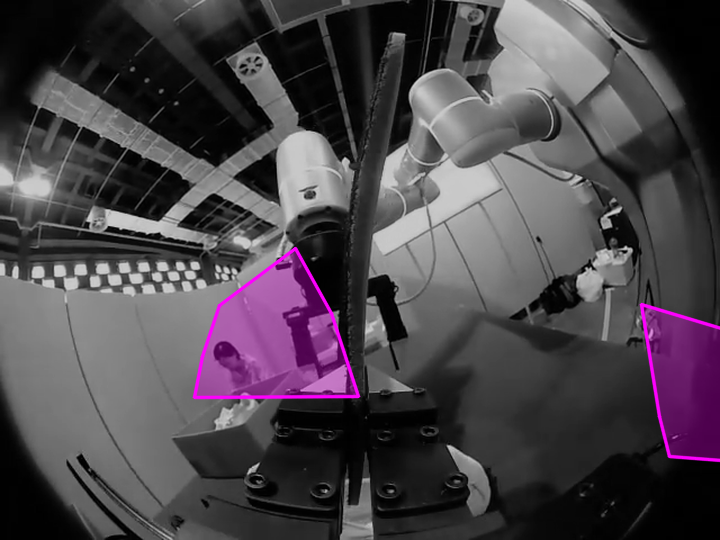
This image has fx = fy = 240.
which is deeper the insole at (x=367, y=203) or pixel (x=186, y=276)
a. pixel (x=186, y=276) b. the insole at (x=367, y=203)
a
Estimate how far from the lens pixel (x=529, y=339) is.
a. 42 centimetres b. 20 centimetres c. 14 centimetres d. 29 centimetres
a
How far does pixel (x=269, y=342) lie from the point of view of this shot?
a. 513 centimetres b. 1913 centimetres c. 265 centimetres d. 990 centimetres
c
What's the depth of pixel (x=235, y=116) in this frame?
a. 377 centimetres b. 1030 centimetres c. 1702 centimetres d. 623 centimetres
a
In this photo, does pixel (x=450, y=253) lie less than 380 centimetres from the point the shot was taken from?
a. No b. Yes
b
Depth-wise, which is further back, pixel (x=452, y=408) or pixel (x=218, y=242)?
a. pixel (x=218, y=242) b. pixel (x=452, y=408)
a
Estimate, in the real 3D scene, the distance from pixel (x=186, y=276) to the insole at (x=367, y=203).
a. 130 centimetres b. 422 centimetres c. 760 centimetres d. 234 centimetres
c
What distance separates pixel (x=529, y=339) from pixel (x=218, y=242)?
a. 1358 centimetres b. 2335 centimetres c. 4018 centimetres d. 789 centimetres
d
